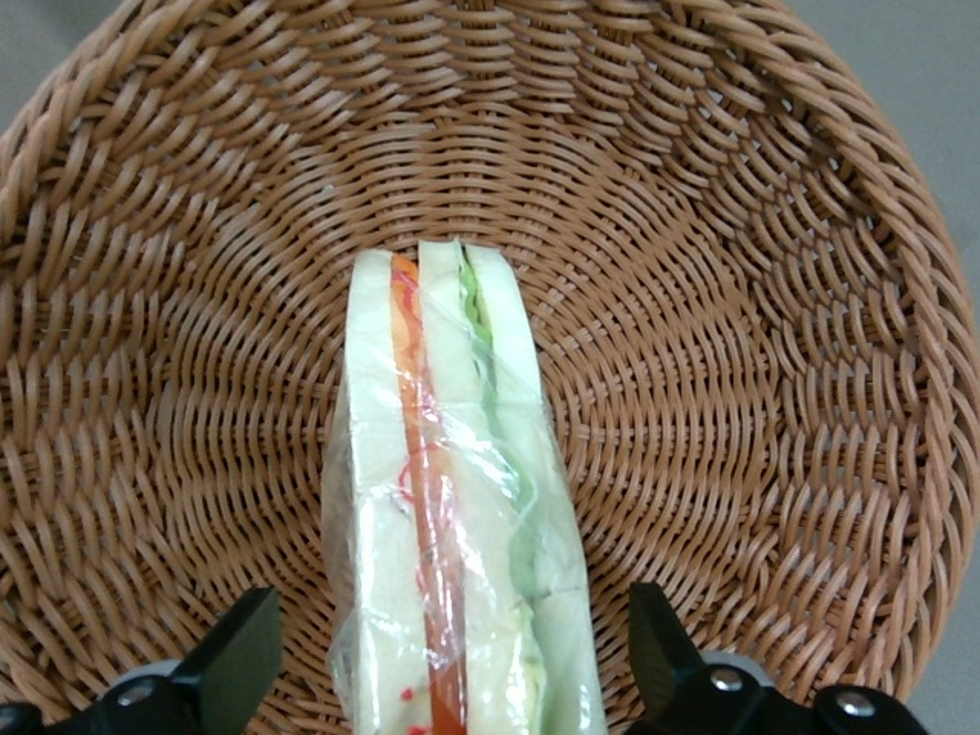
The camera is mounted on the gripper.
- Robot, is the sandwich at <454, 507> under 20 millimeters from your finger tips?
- no
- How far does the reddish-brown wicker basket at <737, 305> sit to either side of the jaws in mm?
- right 97 millimeters
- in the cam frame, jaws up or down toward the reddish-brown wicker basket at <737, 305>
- up
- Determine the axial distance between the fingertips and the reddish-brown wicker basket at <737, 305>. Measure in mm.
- roughly 55 millimeters
